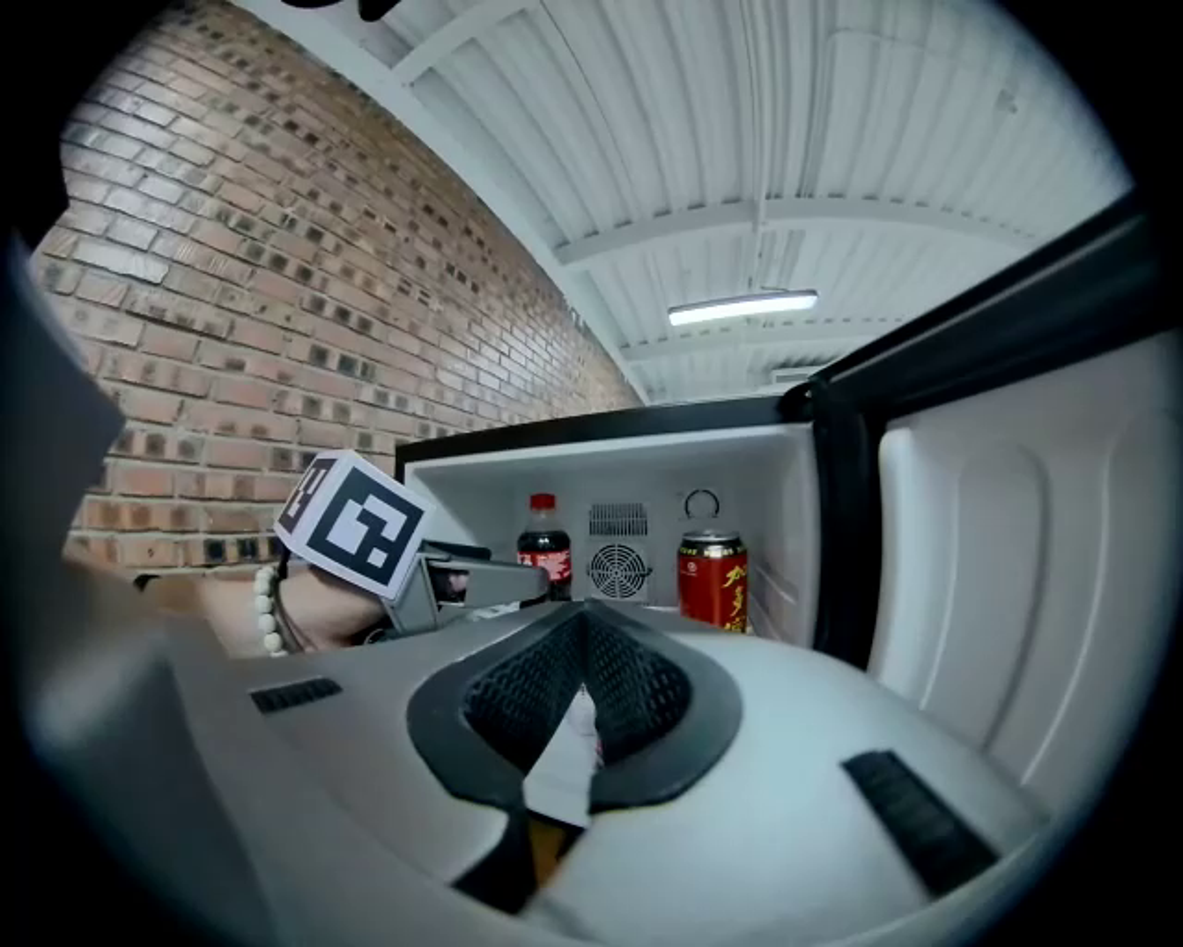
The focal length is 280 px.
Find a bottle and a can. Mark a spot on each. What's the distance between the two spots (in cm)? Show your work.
Bottle: pixel (546, 541), depth ≈ 29.3 cm
Can: pixel (712, 574), depth ≈ 21.8 cm
Difference across the image ≈ 15.2 cm
Depth difference = 29.3 − 21.8 = 7.5 cm
Straight-line distance = √(difference across the image² + depth difference²) = √(15.2² + 7.5²) = 16.9 cm
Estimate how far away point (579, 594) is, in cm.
40.8
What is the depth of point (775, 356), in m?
2.844
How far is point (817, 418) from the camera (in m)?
0.136
